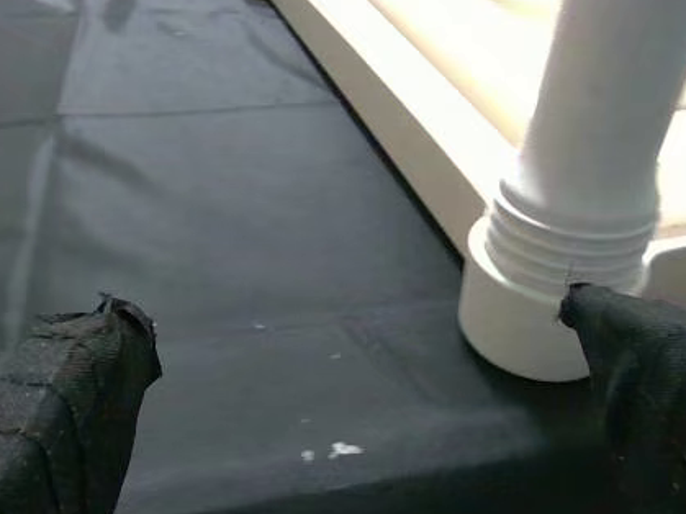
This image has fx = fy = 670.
Query: From the viewpoint of this shot, is pixel column 189, row 36 under 100 centimetres away?
Result: yes
Query: Straight-line distance, pixel column 446, row 287 to pixel column 110, row 360?
Result: Roughly 20.4 centimetres.
Query: Could you work out the distance between pixel column 575, row 215 and pixel column 334, row 30?
Result: The distance is about 26.8 centimetres.
Query: In this picture, how far from the camera is pixel column 110, row 360?
Result: Somewhere near 8.3 centimetres.
Query: Is pixel column 334, row 30 or is pixel column 575, row 215 the farther one from the camera?
Result: That's pixel column 334, row 30.
Query: Could you estimate how far pixel column 431, row 251 is from the camera?
Result: That's 29.4 centimetres.
